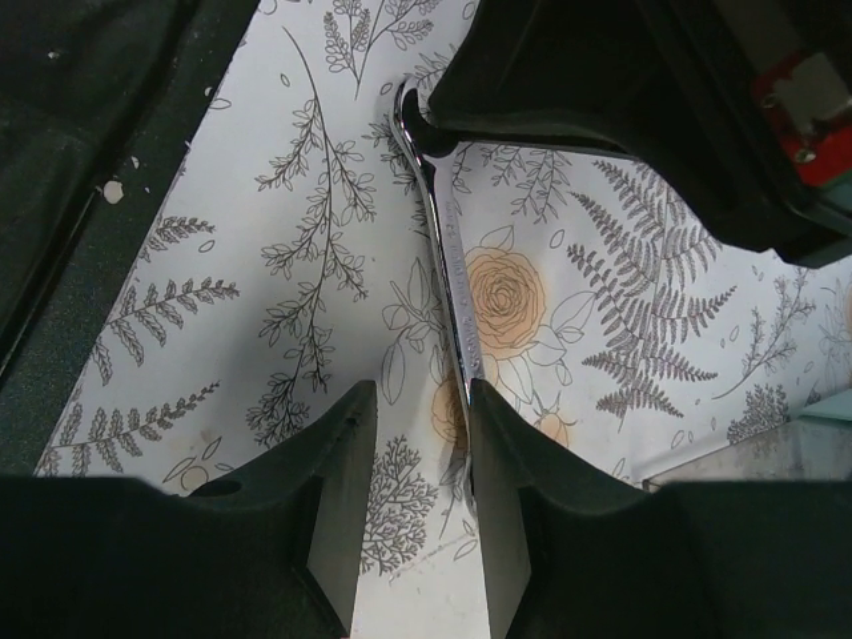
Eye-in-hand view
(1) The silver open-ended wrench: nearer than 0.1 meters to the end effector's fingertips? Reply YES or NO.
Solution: YES
